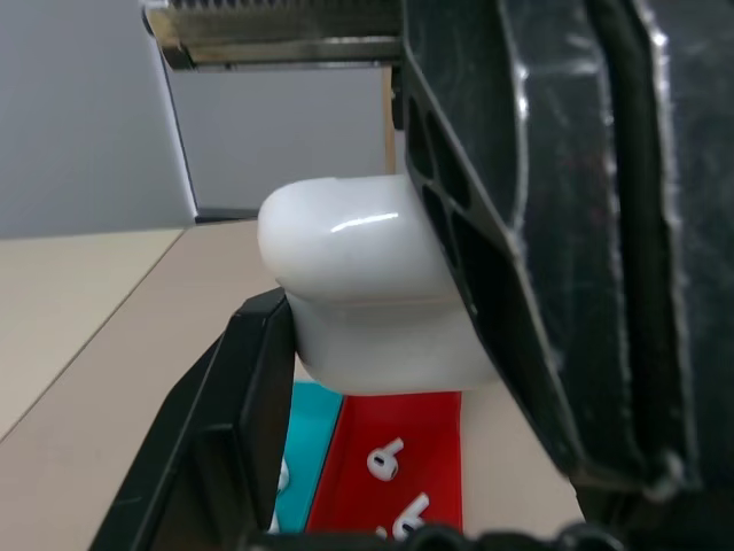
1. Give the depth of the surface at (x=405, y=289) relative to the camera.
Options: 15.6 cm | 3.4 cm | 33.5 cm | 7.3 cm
7.3 cm
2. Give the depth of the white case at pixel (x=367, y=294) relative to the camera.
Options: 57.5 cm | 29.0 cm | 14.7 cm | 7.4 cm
7.4 cm
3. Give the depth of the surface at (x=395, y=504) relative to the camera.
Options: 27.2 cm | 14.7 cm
27.2 cm
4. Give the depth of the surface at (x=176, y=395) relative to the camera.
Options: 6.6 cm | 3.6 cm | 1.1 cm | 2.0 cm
6.6 cm
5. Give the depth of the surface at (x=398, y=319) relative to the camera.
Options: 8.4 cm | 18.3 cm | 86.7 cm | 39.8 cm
8.4 cm
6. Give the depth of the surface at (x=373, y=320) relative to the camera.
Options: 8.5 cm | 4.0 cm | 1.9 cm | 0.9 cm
8.5 cm
